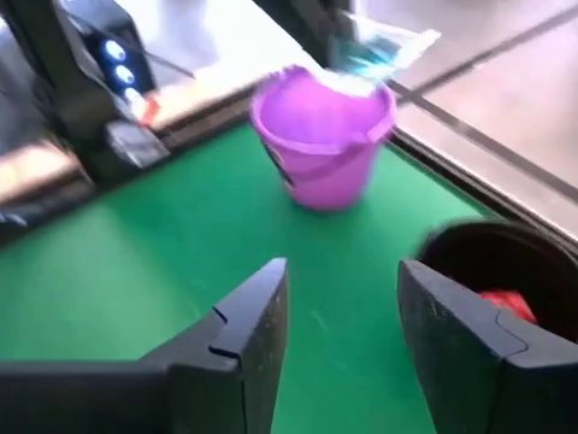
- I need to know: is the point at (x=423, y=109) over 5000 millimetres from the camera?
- Nope
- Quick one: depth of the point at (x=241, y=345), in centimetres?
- 6.3 centimetres
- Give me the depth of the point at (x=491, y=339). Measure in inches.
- 2.4 inches
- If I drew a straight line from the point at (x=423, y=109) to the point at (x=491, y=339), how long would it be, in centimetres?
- 216.5 centimetres
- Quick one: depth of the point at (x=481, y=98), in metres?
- 2.057 metres
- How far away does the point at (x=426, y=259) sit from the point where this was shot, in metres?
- 0.354 metres
